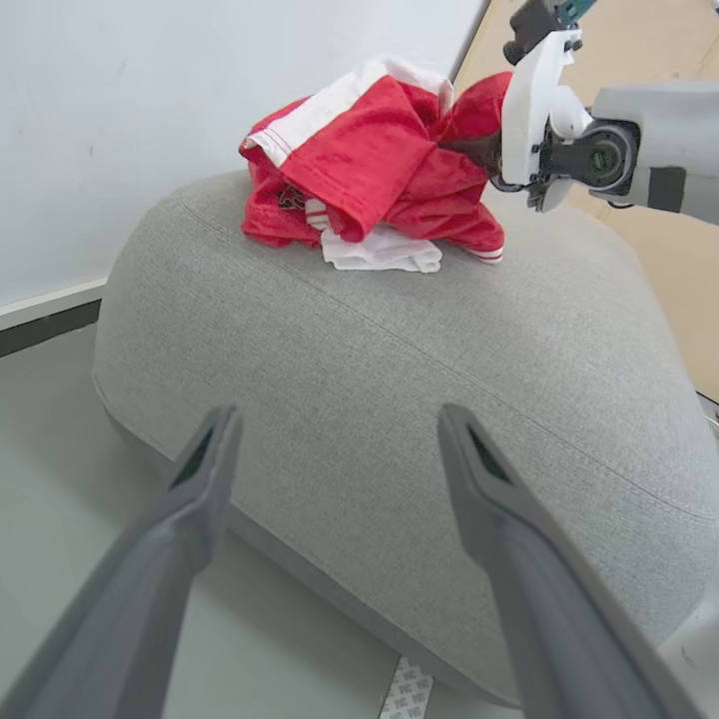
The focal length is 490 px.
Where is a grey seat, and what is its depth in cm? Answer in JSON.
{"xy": [408, 378], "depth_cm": 34.5}
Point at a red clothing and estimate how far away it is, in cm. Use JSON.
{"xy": [376, 165], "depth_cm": 35.6}
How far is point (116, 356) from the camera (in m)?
0.430
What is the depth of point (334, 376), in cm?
35.3
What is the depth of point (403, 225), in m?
0.369
